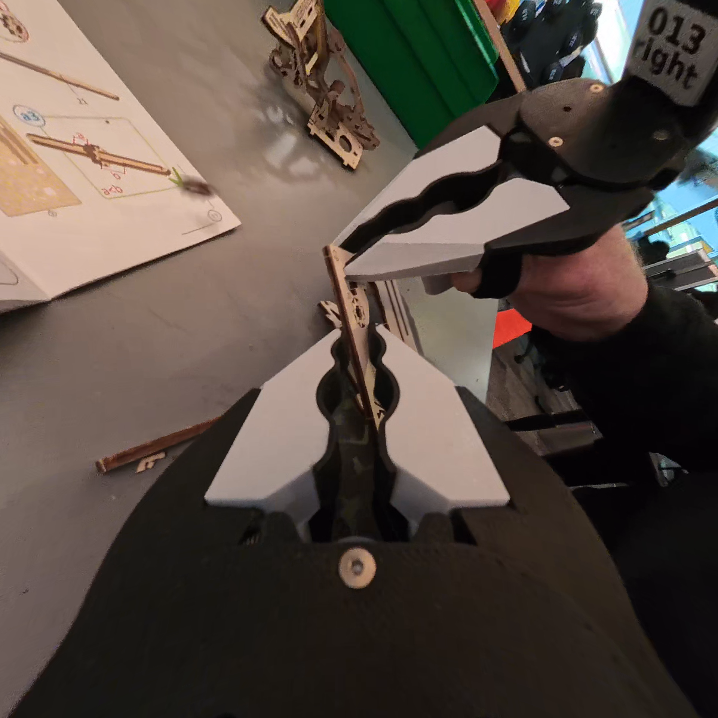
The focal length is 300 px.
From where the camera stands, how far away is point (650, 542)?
207 mm

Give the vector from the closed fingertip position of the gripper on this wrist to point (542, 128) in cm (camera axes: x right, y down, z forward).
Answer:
(8.4, -9.0, -1.3)

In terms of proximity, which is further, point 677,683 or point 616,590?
point 677,683

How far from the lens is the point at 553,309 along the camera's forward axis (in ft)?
0.69

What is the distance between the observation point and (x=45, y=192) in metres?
0.11

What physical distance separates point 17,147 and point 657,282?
7.319 feet

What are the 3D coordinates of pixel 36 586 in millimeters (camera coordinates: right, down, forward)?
(-85, 60, 80)

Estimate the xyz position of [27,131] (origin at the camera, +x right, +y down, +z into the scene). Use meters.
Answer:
(-0.118, -0.081, 0.108)

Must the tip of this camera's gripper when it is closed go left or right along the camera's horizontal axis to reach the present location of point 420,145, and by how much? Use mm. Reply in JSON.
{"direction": "right", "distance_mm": 79}

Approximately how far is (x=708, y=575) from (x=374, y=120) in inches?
17.67

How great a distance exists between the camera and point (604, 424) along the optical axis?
296 mm

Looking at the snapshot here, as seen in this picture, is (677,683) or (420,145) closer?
(677,683)

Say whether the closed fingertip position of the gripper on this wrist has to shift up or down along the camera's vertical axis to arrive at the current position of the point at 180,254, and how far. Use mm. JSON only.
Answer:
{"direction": "up", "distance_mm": 31}

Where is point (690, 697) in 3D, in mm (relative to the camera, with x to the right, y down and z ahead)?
(156, 159, 141)

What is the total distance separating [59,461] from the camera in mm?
90

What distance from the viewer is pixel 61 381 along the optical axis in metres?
0.10

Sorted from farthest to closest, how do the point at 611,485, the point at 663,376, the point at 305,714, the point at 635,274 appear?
the point at 611,485 → the point at 663,376 → the point at 635,274 → the point at 305,714

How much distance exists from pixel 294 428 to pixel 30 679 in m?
0.09

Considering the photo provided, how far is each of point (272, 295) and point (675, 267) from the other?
89.07 inches

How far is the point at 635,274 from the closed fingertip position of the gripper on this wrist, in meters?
0.19

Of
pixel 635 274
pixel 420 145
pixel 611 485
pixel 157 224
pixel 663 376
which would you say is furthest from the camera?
pixel 420 145

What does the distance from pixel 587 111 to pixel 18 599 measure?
268 mm

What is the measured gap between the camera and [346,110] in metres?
0.24

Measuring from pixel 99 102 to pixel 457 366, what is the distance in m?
0.28

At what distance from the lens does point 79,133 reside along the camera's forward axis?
12.0 cm

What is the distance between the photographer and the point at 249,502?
6.3 cm
